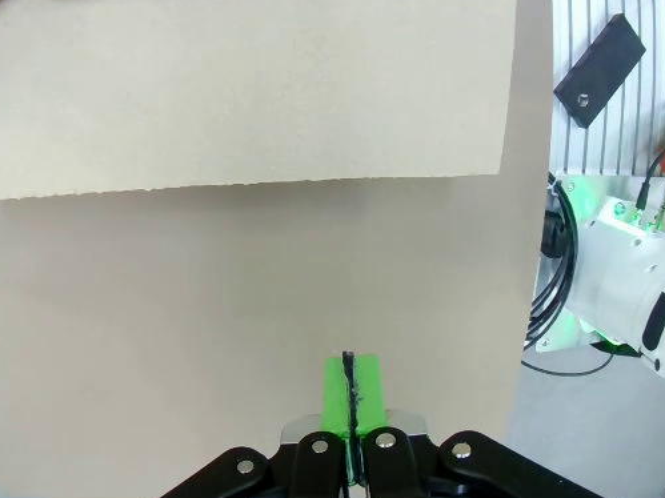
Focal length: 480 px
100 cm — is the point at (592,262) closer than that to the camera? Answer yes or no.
yes

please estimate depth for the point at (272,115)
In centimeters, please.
24.4 cm from the camera.

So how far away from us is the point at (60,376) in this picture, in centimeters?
37.8 cm.

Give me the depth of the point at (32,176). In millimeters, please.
The camera is 240 mm from the point at (32,176).

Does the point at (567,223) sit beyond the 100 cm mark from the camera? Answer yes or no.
no

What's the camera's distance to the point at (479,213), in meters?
Roughly 0.381 m from the viewpoint.

